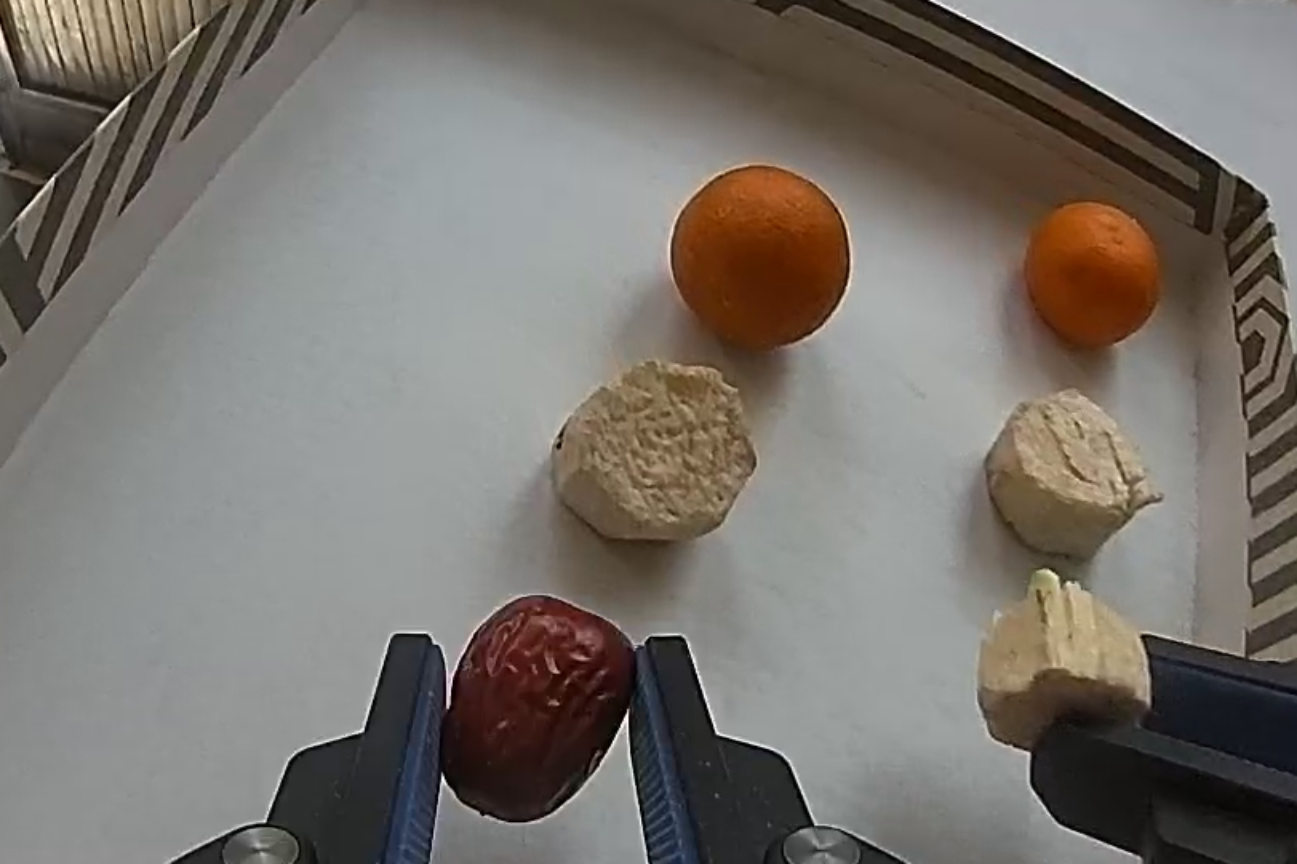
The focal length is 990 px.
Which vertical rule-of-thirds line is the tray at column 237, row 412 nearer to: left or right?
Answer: left
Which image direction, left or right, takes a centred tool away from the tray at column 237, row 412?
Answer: right
